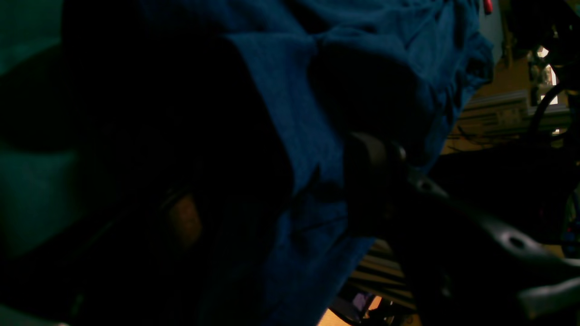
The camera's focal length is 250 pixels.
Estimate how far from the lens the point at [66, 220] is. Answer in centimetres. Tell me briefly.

The camera is separated from the point at [66, 220] by 7.4 cm.

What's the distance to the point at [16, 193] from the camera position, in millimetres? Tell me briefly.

Relative to the camera, the point at [16, 193] sits at a depth of 66 mm.

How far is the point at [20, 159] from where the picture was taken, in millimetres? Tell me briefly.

Relative to the camera, the point at [20, 159] sits at a depth of 66 mm.

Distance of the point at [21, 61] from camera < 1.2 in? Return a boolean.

false

